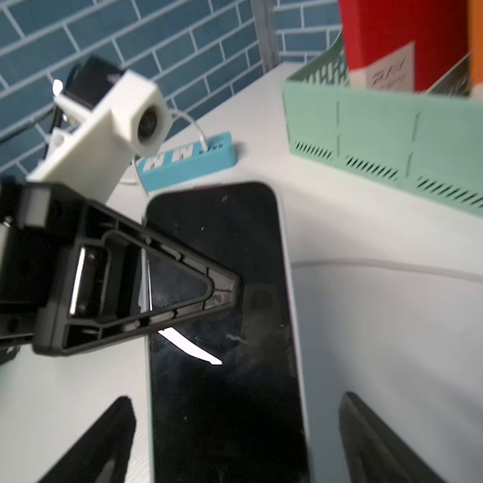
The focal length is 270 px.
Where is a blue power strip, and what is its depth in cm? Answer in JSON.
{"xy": [178, 165], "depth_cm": 41.6}
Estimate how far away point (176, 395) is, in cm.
12.5
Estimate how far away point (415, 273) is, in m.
0.23
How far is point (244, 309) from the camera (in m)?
0.13
